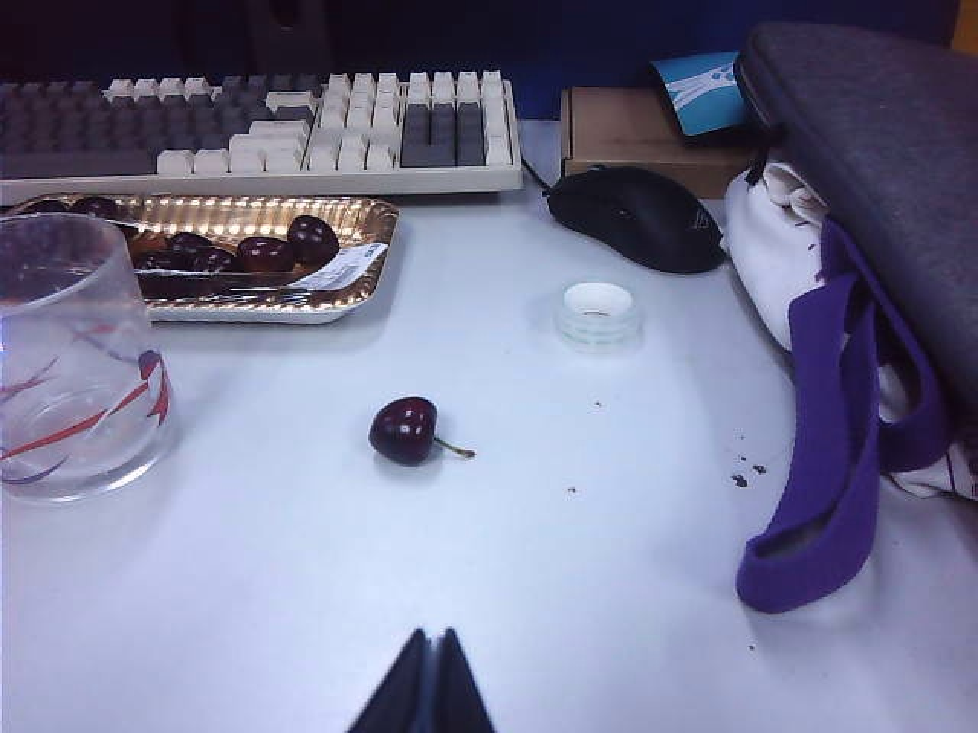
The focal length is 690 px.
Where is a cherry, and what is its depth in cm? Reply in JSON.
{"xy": [405, 431], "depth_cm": 28.1}
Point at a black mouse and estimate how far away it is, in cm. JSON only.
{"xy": [642, 217], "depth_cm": 42.3}
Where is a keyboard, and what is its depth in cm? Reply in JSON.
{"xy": [307, 130], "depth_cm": 50.0}
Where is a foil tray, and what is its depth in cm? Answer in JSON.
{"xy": [344, 281], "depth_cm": 37.0}
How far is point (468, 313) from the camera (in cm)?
38.6
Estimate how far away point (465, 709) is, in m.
0.080
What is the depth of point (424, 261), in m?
0.434
